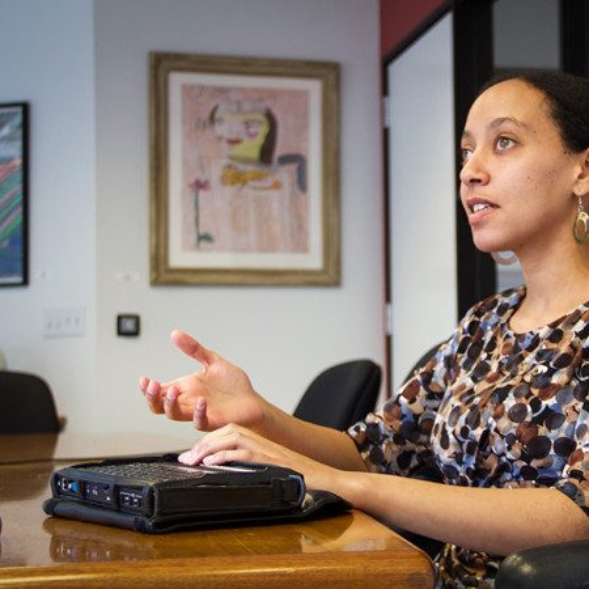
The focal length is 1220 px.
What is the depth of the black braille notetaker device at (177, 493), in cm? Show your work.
Opposite edges: (50, 516), (329, 492)
Actual size ~ 29.1 cm
Apparent size = sqrt((329 - 50)**2 + (516 - 492)**2) = 280 px
Depth = focal length * actual size / apparent size = 1220 * 29.1 / 280 = 126.8 cm
